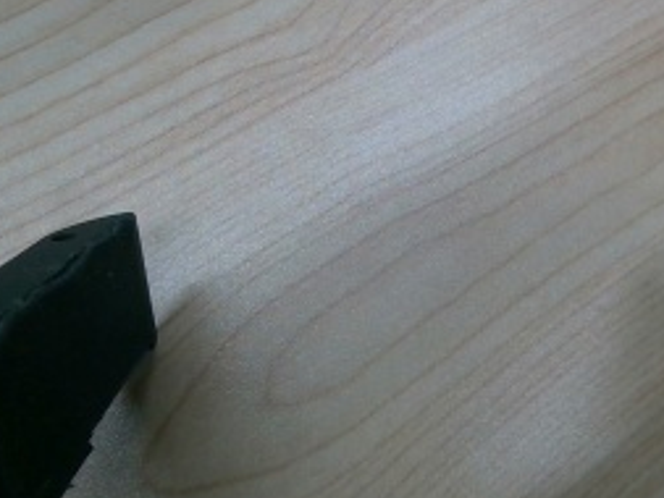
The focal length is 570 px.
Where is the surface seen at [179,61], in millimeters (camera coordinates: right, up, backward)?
(-31, 39, -120)

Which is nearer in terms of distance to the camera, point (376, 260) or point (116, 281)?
point (116, 281)

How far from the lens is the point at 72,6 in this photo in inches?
5.04

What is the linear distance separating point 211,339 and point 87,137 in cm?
4.9

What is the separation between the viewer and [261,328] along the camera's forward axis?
97 millimetres

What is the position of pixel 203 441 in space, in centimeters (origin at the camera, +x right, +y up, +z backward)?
(-2.0, -3.0, -9.1)

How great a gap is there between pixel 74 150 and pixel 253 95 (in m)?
0.036

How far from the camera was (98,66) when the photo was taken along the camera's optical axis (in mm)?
121

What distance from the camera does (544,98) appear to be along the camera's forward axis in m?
0.110

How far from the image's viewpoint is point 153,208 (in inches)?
4.24

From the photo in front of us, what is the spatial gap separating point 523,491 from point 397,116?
7.1 cm

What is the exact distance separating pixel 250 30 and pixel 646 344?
99 mm

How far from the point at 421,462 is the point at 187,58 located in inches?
3.57

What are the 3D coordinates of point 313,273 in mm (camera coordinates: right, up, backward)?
(-3, -4, -100)

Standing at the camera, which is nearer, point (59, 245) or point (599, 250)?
point (59, 245)

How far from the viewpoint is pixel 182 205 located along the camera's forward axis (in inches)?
4.24

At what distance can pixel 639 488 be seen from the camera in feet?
0.268

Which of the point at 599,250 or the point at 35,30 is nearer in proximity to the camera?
the point at 599,250

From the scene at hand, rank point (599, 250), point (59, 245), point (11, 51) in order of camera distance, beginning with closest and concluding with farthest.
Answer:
point (59, 245), point (599, 250), point (11, 51)

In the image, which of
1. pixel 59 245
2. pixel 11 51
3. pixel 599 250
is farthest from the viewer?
pixel 11 51

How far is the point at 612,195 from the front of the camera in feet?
0.331

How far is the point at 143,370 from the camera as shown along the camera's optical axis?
0.096m
